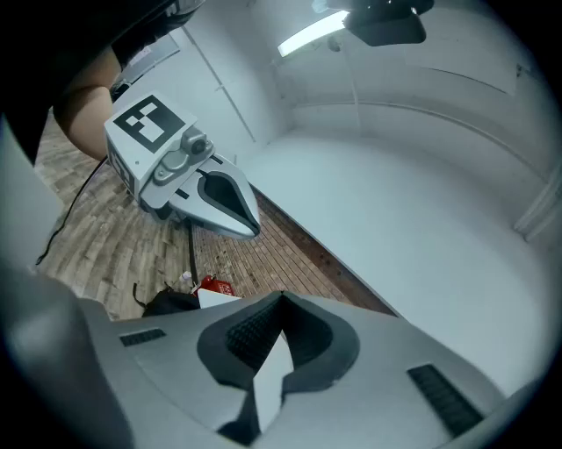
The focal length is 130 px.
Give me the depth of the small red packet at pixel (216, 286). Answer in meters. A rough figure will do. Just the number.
1.04
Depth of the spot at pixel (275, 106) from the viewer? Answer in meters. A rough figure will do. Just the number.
2.23
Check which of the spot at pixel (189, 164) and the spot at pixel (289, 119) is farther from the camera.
spot at pixel (289, 119)
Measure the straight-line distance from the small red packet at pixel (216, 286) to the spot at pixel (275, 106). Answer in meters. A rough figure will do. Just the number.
3.29
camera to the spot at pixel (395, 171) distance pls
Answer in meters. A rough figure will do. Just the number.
1.04
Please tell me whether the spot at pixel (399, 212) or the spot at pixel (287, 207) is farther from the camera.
spot at pixel (287, 207)
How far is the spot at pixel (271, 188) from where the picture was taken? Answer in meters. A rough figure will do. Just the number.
1.60
